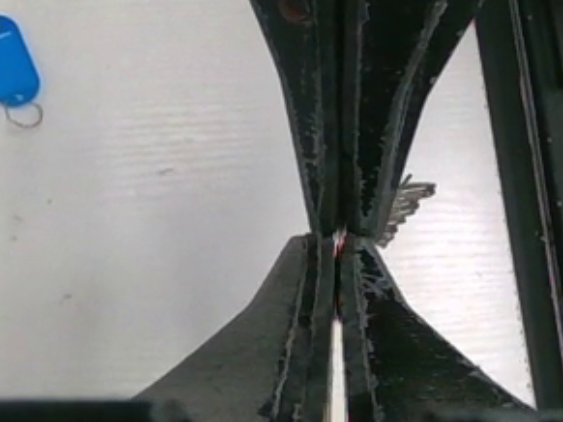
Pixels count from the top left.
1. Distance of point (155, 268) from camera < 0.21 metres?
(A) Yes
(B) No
(B) No
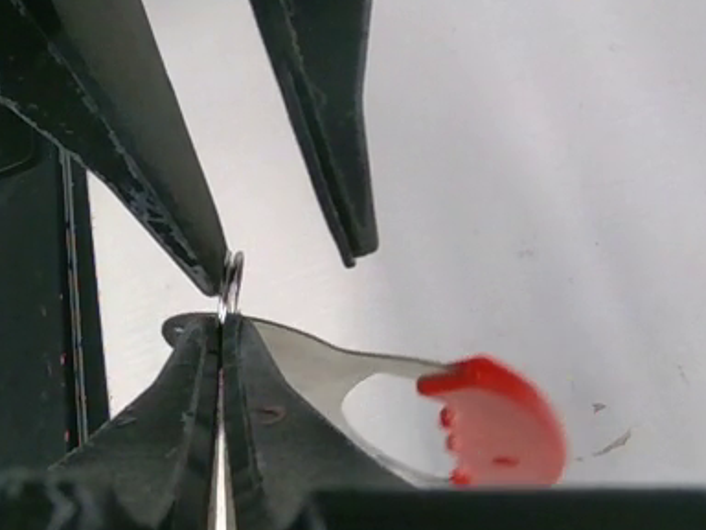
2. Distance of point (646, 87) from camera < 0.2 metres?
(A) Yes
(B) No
(B) No
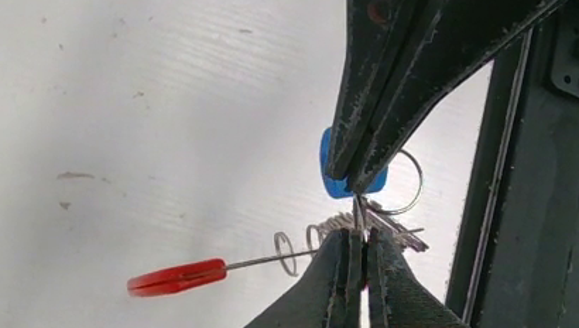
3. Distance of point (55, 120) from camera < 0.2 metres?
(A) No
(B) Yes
(A) No
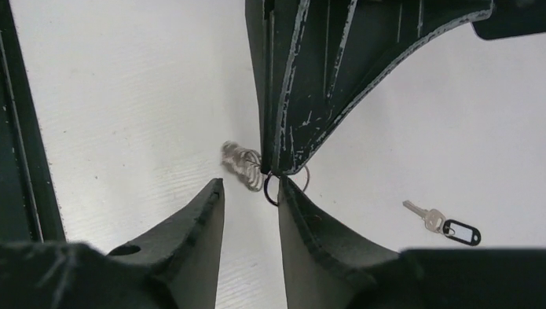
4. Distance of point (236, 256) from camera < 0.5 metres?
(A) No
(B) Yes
(B) Yes
